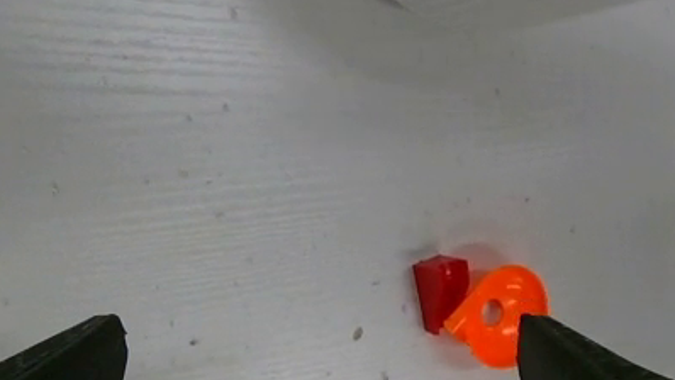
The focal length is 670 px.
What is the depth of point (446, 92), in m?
0.290
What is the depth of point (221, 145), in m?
0.247
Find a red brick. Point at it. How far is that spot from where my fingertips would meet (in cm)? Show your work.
Where the fingertips would meet: at (316, 329), depth ≈ 14.9 cm
Red brick: at (440, 290), depth ≈ 28.3 cm
Forward = object depth − fingertip depth = 28.3 − 14.9 = 13.4 cm
Right of the fingertips ≈ 4.7 cm
Down from the fingertips ≈ -0.2 cm
Straight-line distance = √(forward² + right² + down²) = √(13.4² + 4.7² + (-0.2)²) = 14.2 cm
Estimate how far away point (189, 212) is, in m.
0.244
